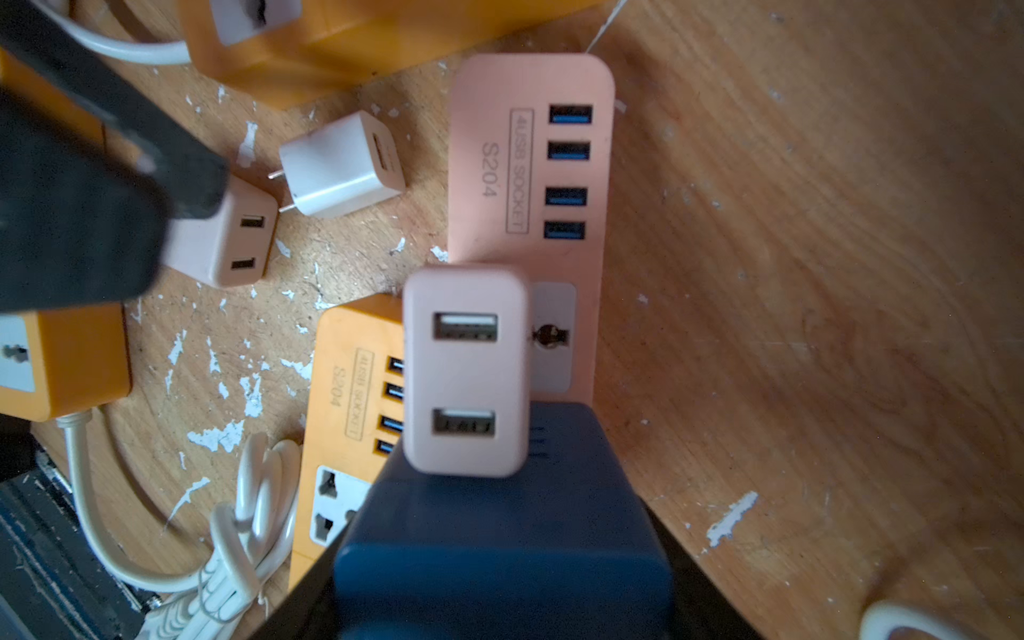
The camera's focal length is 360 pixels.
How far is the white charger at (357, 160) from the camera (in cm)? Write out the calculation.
True span ≈ 4.2 cm
Edge pixels: (289, 188), (395, 146)
Span in the image = √((395 - 289)² + (188 - 146)²) = 114 px
Depth = focal length · true span / span in the image = 360 · 4.2 / 114 = 13.3 cm
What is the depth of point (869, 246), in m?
0.122
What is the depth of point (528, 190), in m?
0.105
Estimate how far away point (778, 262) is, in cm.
12.8
